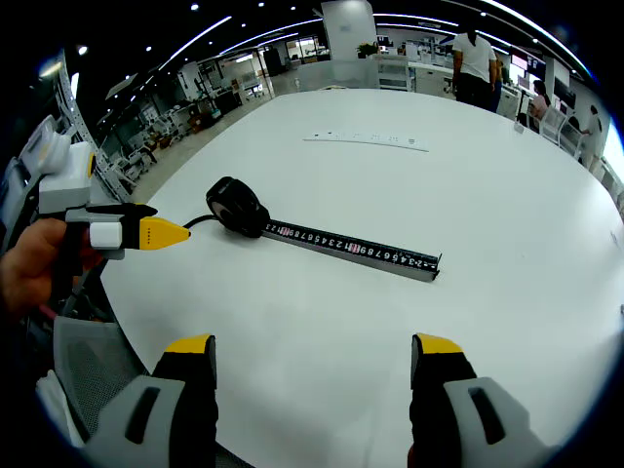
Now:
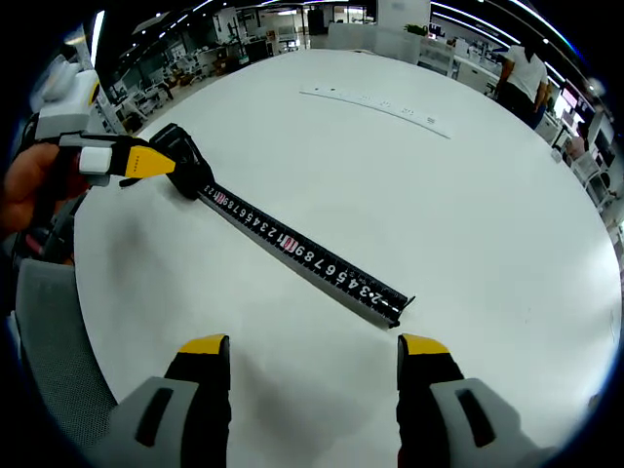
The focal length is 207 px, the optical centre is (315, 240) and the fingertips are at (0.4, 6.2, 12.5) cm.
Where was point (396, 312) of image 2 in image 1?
[434, 268]
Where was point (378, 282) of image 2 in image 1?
[418, 254]
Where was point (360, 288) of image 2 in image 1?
[408, 260]
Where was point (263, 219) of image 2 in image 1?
[329, 237]
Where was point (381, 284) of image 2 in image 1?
[420, 254]
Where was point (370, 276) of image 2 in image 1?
[411, 251]
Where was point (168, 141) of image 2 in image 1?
[232, 192]
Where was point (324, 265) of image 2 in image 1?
[381, 253]
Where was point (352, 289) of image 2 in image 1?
[403, 262]
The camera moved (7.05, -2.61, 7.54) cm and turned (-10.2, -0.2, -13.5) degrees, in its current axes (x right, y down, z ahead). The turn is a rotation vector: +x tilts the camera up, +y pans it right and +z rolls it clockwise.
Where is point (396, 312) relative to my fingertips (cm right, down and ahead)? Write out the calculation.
In image 1: (434, 268)
Lens distortion: significant, but it mostly cancels in the depth
Corrected for the turn = (434, 268) rotated by (10.2, 0.2, 13.5) degrees = (427, 258)
Disparity in y = 258 - 312 = -54 px
Pixels from centre = 258 - 240 = 18 px
Depth = (focal length × move down - pixels from centre × move ahead) / disparity = (207 × (-2.61) - 18 × 7.54) / (-54) = (-540.27 - 135.72) / (-54) = -675.99 / (-54) = 12.5 cm
Right of the camera ≈ 5.4 cm
Down from the camera ≈ 4.8 cm
Offset = (right, down, depth) - fingertips = (5.4, 4.8, 12.5) - (0.4, 6.2, 12.5) = (5.0, -1.4, 0.0) cm
Between the fingers? no
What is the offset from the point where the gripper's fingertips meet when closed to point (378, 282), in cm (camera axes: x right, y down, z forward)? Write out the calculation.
In image 1: (418, 254)
Lens distortion: too large to triangulate
Depth ≈ 14.2 cm
Right of the camera ≈ 4.5 cm
Down from the camera ≈ 3.0 cm
Offset = (right, down, depth) - fingertips = (4.5, 3.0, 14.2) - (0.4, 6.2, 12.5) = (4.1, -3.2, 1.7) cm
Between the fingers? no
